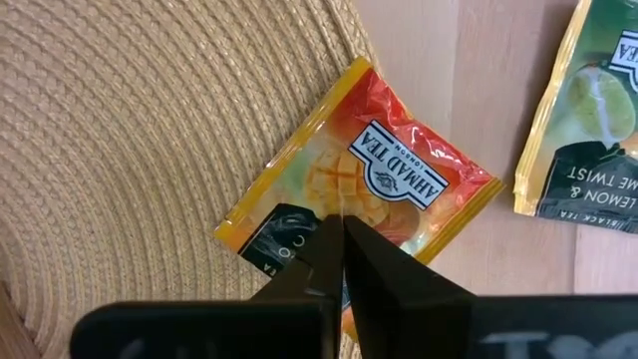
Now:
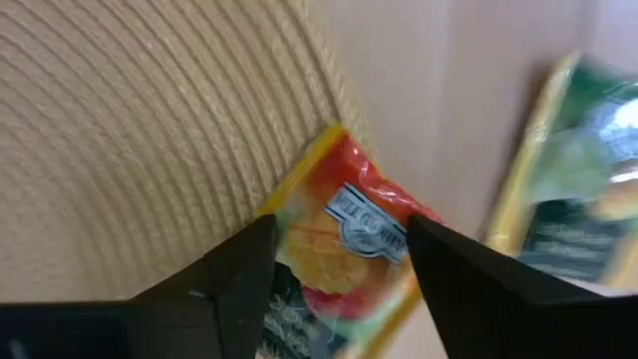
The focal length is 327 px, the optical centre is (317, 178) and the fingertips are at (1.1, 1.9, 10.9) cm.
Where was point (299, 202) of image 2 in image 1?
[321, 143]
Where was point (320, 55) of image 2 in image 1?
[331, 5]
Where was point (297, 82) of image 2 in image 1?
[312, 33]
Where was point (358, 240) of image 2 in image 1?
[383, 183]
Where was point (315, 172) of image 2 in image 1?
[339, 110]
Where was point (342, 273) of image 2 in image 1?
[365, 213]
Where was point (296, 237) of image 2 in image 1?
[317, 180]
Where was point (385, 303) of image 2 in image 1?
[412, 241]
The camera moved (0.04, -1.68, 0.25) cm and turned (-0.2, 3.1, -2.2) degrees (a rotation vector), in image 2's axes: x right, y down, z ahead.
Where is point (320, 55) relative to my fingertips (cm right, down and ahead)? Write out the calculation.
Match in image 1: (331, 5)
Lens distortion: small
Without the rotation = (331, 5) rotated by (0.2, -3.1, 2.2) degrees = (320, 4)
Disparity in y = 4 - 55 = -51 px
Pixels from centre = 4 - 178 = -174 px
Depth = (focal length · move down - pixels from centre · move ahead) / disparity = (327 · (-1.68) - (-174) · 0.25) / (-51) = (-549.36 - (-43.5)) / (-51) = -505.86 / (-51) = 9.9 cm
Right of the camera = (x - centre x) · depth / focal length = (320 - 317) · 9.9 / 327 = 0.1 cm
Down from the camera = (y - centre y) · depth / focal length = (55 - 178) · 9.9 / 327 = -3.7 cm
Offset = (right, down, depth) - fingertips = (0.1, -3.7, 9.9) - (1.1, 1.9, 10.9) = (-1.0, -5.6, -1.0) cm
Is that point where the fingertips would close? no
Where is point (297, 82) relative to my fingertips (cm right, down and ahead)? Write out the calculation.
Match in image 1: (312, 33)
Lens distortion: small
Without the rotation = (312, 33) rotated by (0.2, -3.1, 2.2) degrees = (300, 31)
Disparity in y = 31 - 82 = -51 px
Pixels from centre = 31 - 178 = -147 px
Depth = (focal length · move down - pixels from centre · move ahead) / disparity = (327 · (-1.68) - (-147) · 0.25) / (-51) = (-549.36 - (-36.75)) / (-51) = -512.61 / (-51) = 10.1 cm
Right of the camera = (x - centre x) · depth / focal length = (297 - 317) · 10.1 / 327 = -0.6 cm
Down from the camera = (y - centre y) · depth / focal length = (82 - 178) · 10.1 / 327 = -3.0 cm
Offset = (right, down, depth) - fingertips = (-0.6, -3.0, 10.1) - (1.1, 1.9, 10.9) = (-1.7, -4.9, -0.8) cm
Is that point where the fingertips would close? no
